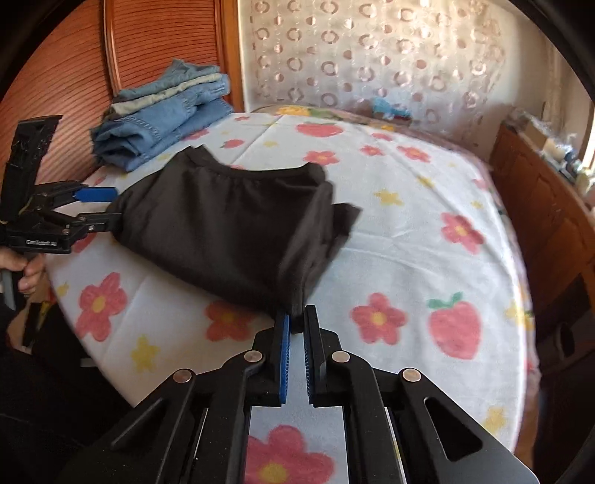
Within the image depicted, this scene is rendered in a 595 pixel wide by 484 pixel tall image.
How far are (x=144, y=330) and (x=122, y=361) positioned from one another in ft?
0.097

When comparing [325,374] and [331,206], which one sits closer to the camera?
[325,374]

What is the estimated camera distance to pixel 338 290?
15.4cm

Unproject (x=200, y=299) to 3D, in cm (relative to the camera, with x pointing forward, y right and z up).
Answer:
(15.3, -6.5, -2.9)

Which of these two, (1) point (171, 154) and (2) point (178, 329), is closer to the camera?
(2) point (178, 329)

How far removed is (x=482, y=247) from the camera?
0.180 meters

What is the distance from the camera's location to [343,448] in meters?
0.088

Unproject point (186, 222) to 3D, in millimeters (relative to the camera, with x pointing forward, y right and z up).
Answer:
(176, -87, 28)

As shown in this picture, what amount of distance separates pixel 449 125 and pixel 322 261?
206.4 cm

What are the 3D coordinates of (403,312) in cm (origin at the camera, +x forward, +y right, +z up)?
(14.1, 7.3, -3.7)

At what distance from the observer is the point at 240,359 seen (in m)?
0.076

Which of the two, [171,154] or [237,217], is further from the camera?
[171,154]

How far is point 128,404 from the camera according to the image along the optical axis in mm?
97

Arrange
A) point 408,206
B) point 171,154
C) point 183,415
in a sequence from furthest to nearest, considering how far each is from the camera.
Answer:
point 171,154, point 408,206, point 183,415

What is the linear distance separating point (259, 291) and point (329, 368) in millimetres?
75

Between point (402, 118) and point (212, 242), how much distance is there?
1914mm

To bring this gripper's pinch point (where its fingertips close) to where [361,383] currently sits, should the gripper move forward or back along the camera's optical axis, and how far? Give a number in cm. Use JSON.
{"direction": "back", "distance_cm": 6.6}

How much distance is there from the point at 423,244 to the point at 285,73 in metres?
2.273

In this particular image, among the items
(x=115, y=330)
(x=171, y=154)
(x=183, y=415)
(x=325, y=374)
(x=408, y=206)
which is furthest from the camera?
(x=171, y=154)

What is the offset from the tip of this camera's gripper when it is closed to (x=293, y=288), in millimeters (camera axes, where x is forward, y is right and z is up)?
(3, -1, 19)

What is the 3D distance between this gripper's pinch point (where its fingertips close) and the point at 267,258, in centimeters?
4.6

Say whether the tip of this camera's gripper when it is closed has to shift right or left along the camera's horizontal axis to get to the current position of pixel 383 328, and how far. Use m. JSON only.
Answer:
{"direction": "right", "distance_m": 0.055}

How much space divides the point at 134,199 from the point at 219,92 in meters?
0.342

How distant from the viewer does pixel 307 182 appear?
0.188m

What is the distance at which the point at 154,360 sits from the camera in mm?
121

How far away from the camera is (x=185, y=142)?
346 millimetres

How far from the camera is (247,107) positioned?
2.106m
